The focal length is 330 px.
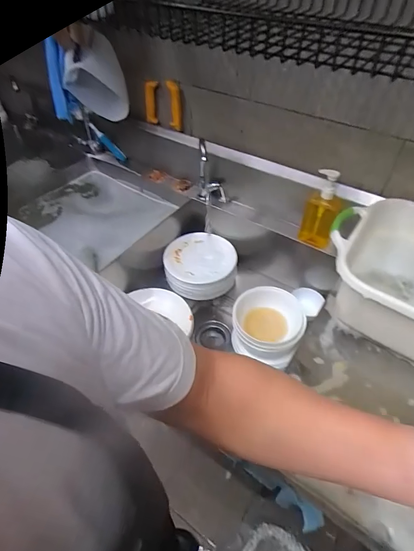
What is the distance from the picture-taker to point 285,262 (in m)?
1.12

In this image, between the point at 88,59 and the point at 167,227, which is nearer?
the point at 88,59

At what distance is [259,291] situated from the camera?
3.001 ft

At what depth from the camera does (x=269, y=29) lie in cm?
54.2

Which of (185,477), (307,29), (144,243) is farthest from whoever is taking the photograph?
(185,477)

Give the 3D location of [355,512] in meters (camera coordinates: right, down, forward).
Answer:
(0.238, 0.381, 0.526)

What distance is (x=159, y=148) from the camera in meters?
1.20

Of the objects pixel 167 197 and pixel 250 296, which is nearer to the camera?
pixel 250 296

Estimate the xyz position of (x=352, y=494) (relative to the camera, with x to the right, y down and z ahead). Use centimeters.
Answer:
(23.9, 36.0, 53.8)

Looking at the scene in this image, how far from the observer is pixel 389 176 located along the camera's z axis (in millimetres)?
806

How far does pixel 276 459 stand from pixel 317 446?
0.04 metres

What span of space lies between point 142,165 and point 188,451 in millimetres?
1181

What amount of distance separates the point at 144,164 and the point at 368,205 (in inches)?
33.23

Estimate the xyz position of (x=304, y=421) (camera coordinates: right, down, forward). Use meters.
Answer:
(0.093, 0.141, 0.315)

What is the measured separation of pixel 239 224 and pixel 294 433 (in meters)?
0.81

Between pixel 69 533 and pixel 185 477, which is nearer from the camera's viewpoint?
pixel 69 533

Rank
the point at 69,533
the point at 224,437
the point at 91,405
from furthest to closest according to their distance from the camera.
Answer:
the point at 224,437
the point at 91,405
the point at 69,533

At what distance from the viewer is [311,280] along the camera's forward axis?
109.7 cm

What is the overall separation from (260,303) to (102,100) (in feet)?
2.61

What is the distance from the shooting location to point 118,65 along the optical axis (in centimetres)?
102.8

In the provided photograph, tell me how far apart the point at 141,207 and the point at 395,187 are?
84.9 cm

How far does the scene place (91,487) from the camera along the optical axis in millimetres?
217

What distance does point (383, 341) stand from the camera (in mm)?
702
